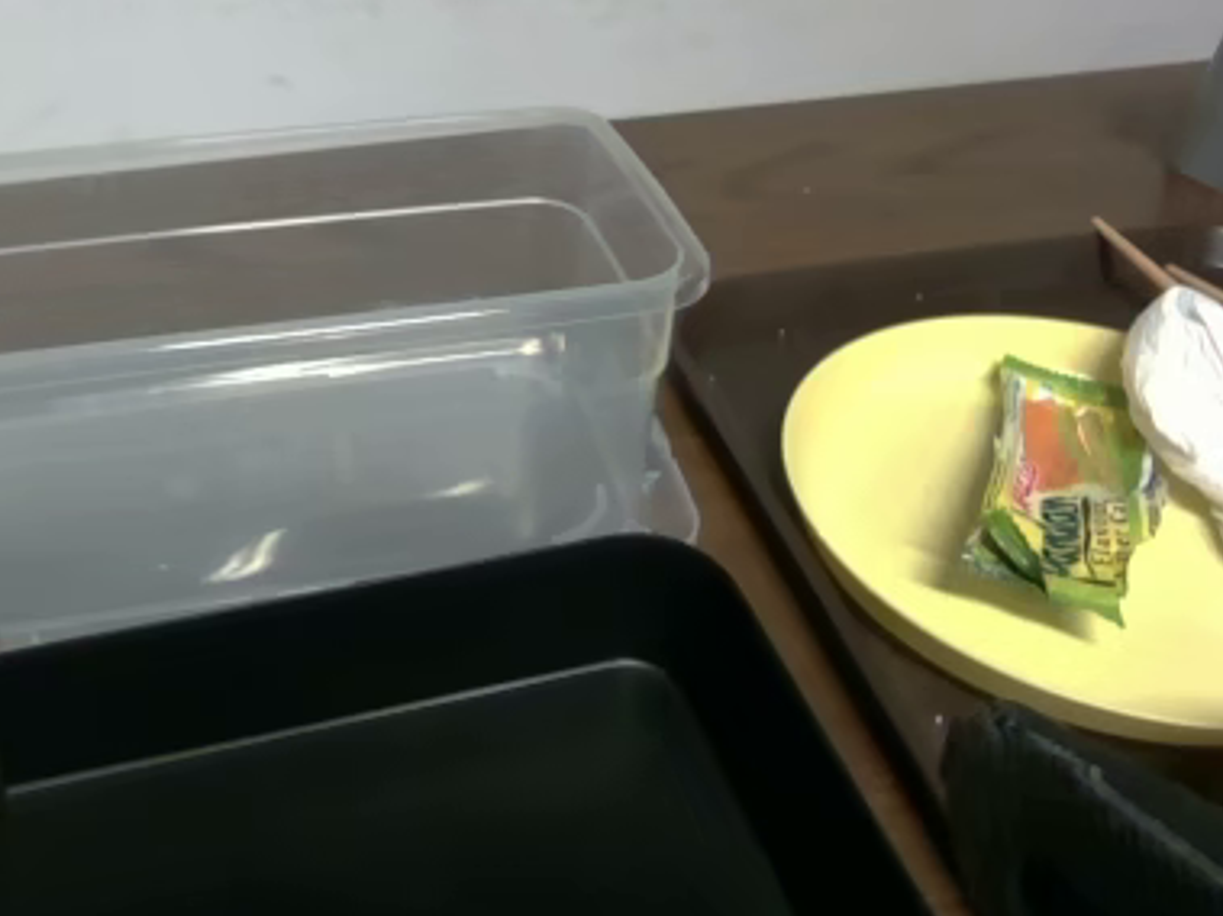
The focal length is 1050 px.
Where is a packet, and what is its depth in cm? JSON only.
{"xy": [1072, 501], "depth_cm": 31.9}
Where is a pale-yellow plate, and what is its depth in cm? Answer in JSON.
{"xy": [1192, 678], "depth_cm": 28.2}
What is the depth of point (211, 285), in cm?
38.2
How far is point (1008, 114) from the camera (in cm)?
60.6
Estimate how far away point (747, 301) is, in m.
0.436
